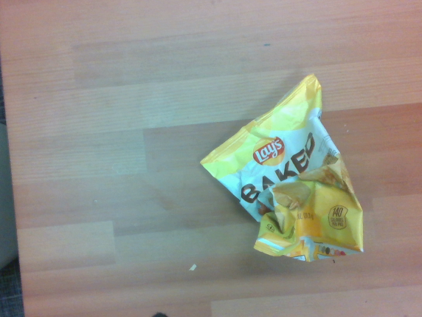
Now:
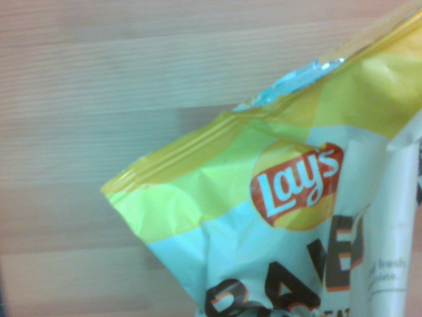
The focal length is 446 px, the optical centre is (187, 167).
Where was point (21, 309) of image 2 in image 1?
[32, 267]
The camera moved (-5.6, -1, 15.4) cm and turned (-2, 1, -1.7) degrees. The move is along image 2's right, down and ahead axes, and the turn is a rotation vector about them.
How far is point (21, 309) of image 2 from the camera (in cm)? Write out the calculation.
Same point in image 1: (32, 267)
Lens distortion: small
With the camera's turn undone = (32, 267) rotated by (2, -1, 1.7) degrees = (22, 247)
Disparity in y = 247 − 309 = -62 px
Pixels from centre = 247 − 167 = 80 px
Depth = (focal length × move down − pixels from centre × move ahead) ÷ disparity = (446 × (-1) − 80 × 15.4) ÷ (-62) = (-446 − 1232) ÷ (-62) = -1678 ÷ (-62) = 27.1 cm
